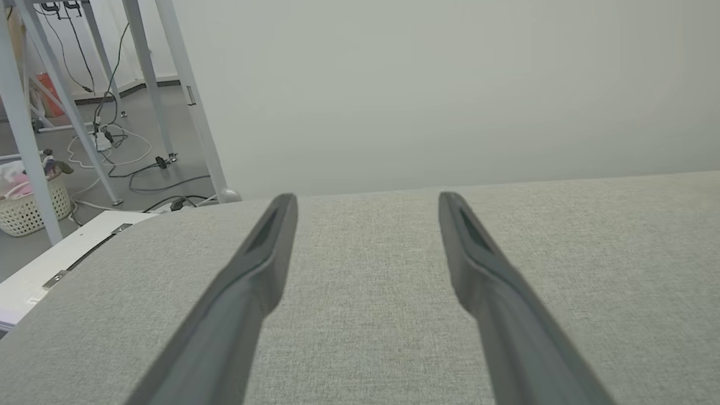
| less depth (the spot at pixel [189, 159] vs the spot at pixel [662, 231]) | the spot at pixel [662, 231] |
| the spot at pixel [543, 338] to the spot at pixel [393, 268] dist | 9.7 inches |
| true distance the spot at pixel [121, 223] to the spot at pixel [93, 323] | 24.0 inches |
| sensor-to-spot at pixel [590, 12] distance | 19.6 inches |
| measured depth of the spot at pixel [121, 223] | 31.9 inches |
